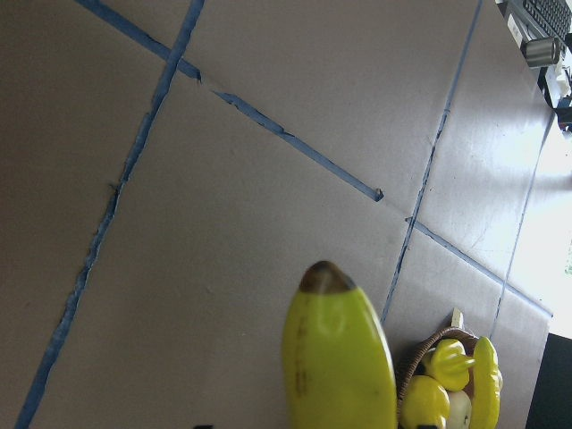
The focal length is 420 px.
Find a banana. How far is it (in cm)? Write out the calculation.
Pixel: (485, 370)
Opposite edges: (474, 382), (499, 384)
Size in the image = sqrt((499 - 474)^2 + (384 - 382)^2) = 25 px
Physical size: about 3.8 cm
Depth = focal length * physical size / size in the image = 420 * 3.8 / 25 = 63.8 cm
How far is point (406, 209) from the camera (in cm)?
57.0
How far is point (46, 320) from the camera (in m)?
0.285
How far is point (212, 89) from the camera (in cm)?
35.0
